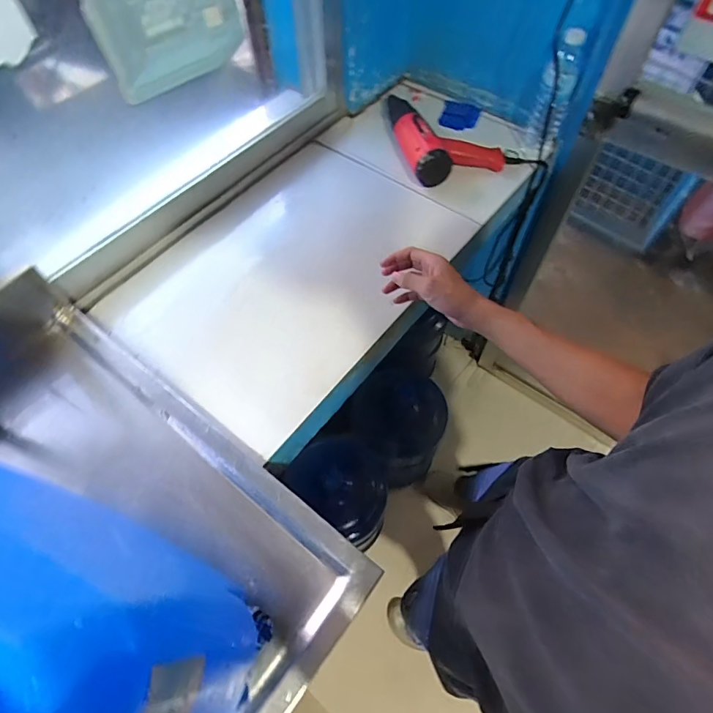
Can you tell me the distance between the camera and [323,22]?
85.0cm

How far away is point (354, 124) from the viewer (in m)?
0.96

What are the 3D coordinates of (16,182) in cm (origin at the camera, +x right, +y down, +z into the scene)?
(-44.8, -22.9, 58.3)

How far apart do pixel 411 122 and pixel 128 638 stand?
90.0 cm

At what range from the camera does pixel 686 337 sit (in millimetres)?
1550

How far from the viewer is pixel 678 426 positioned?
26.9cm

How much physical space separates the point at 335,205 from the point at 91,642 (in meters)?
0.87

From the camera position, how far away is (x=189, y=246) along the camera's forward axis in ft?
2.80

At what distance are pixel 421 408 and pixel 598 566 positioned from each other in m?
0.90

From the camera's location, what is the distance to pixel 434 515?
1.39 meters

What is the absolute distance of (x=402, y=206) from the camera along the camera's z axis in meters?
0.89

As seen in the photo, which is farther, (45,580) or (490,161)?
(490,161)

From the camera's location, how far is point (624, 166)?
159.6cm

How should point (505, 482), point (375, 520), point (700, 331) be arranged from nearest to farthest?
1. point (505, 482)
2. point (375, 520)
3. point (700, 331)

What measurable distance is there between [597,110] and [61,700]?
93.0 centimetres

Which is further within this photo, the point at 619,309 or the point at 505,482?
the point at 619,309

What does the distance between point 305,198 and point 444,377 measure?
80.6cm

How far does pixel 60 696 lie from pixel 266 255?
0.84 m

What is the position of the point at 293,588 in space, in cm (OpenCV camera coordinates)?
(-7.1, 26.2, 49.9)

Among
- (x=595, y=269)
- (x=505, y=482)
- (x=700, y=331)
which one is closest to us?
(x=505, y=482)

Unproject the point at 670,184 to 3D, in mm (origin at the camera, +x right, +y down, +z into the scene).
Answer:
(1087, -595, 1533)

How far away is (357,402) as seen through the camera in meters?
1.08
